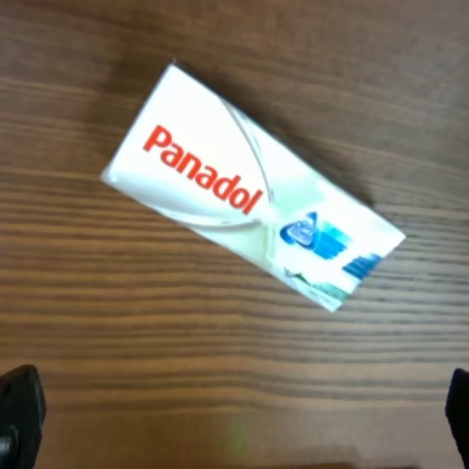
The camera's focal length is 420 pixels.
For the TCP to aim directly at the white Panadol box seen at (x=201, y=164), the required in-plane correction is 2.1 cm left and 2.9 cm up.
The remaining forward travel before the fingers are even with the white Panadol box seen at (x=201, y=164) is 8.2 cm.
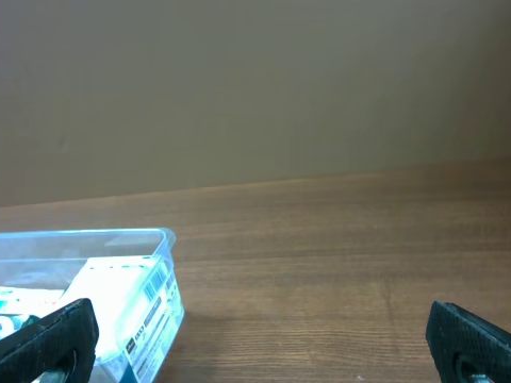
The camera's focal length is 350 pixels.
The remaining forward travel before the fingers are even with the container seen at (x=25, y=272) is 23.0 cm.
